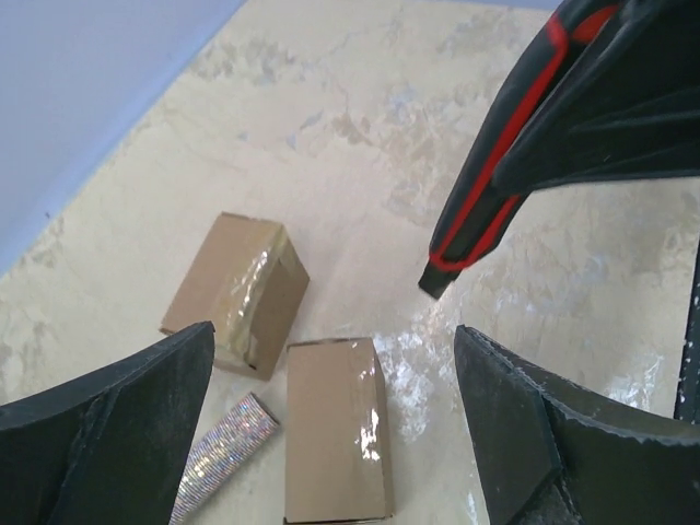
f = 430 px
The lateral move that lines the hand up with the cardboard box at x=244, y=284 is 78 mm to the left.
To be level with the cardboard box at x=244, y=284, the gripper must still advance 128 mm.
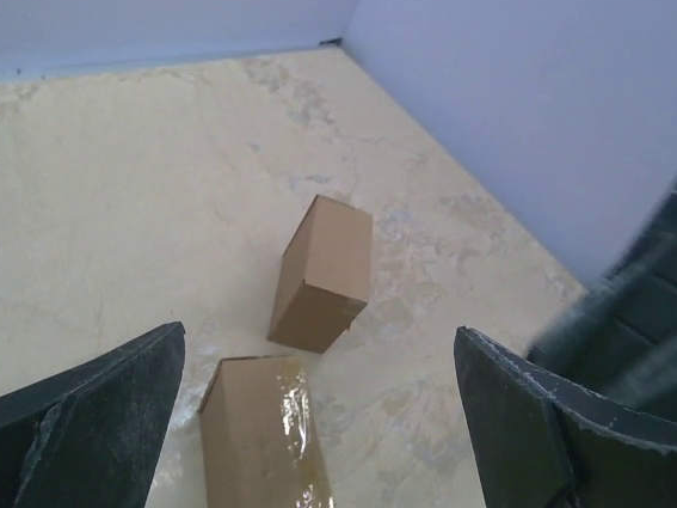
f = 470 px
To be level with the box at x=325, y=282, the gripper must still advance 170 mm.
